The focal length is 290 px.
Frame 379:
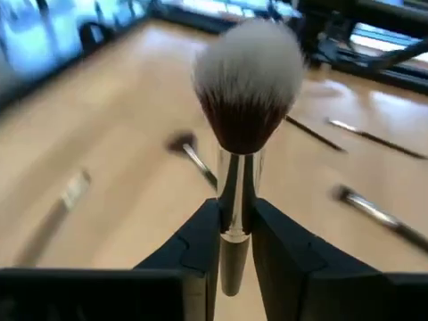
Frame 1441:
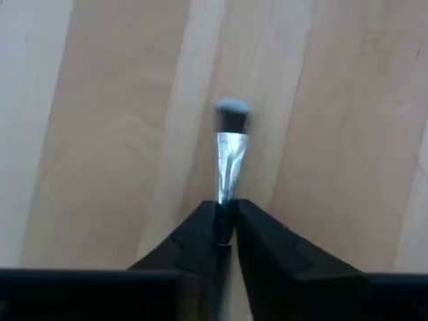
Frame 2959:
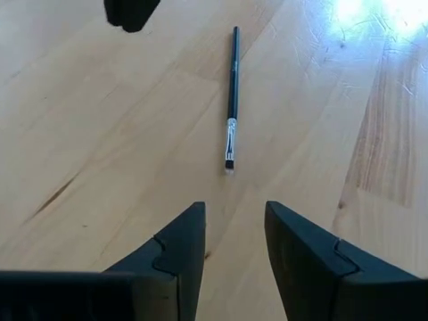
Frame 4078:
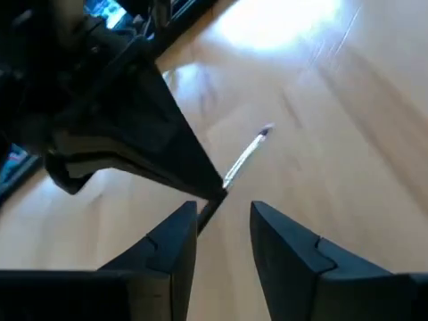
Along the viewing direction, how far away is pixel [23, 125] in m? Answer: 0.135 metres
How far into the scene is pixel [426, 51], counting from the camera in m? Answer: 0.155 metres
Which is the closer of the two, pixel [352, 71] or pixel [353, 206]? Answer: Pixel [353, 206]
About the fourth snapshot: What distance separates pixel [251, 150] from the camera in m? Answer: 0.202 metres
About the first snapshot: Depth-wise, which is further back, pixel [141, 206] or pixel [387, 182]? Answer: Pixel [387, 182]
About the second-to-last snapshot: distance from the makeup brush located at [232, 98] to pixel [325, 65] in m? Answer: 0.084 metres
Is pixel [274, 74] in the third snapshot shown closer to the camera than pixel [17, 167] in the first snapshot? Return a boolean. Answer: True
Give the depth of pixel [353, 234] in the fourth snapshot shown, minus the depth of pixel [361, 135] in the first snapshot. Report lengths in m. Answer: -0.358 metres
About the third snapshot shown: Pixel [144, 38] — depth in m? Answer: 0.238 metres
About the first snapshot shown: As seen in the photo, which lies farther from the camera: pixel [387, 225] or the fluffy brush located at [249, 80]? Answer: Pixel [387, 225]
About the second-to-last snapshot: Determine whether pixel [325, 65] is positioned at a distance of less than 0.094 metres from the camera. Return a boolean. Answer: False
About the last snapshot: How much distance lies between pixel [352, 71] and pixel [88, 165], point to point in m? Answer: 0.167 metres
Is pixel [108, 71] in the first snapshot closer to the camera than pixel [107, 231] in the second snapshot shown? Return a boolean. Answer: False
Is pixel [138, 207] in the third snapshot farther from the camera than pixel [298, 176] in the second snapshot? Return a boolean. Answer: True
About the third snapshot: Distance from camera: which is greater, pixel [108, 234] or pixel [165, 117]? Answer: Pixel [165, 117]
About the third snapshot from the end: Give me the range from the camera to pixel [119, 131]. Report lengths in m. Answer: 0.099 metres
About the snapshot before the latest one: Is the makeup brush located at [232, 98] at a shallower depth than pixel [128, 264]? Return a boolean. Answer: False
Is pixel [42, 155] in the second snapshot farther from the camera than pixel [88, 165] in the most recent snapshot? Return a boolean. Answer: False
